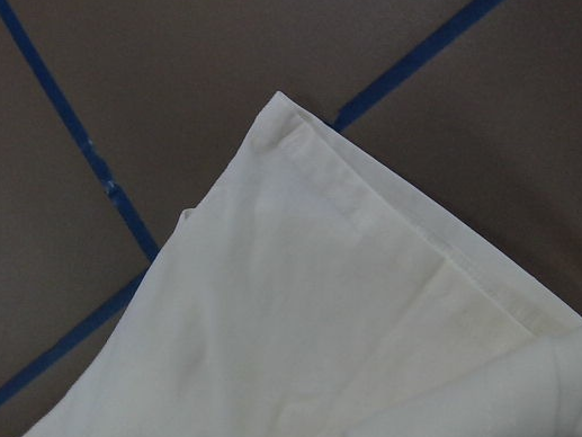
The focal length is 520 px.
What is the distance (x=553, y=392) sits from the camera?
0.592ft

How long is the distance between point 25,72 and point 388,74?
24.1 cm

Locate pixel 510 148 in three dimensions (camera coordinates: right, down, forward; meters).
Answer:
(0.105, -0.034, 0.243)

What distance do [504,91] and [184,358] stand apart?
215 mm

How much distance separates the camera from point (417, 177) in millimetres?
256

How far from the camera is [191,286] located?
0.941 ft

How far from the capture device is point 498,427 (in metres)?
0.18

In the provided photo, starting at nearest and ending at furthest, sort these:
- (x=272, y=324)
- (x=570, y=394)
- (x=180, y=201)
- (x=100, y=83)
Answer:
(x=570, y=394) → (x=272, y=324) → (x=180, y=201) → (x=100, y=83)

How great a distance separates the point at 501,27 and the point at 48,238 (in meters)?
0.29

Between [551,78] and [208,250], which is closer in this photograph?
[551,78]

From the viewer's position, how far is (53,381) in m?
0.33

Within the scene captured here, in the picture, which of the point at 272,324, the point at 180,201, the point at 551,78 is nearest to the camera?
the point at 551,78

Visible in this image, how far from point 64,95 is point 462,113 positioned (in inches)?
9.63

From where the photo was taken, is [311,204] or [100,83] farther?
[100,83]

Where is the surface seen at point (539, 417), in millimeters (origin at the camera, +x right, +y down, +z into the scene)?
(88, 70, 180)

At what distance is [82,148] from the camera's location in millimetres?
331

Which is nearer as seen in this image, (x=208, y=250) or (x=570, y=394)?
(x=570, y=394)

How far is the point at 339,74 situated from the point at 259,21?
5.8 centimetres

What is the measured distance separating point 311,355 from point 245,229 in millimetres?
73

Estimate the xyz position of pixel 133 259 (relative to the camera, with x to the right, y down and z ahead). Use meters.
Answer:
(-0.093, 0.024, 0.313)

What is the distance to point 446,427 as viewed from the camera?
0.18m

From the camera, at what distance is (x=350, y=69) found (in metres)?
0.27

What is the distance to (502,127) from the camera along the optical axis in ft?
0.80
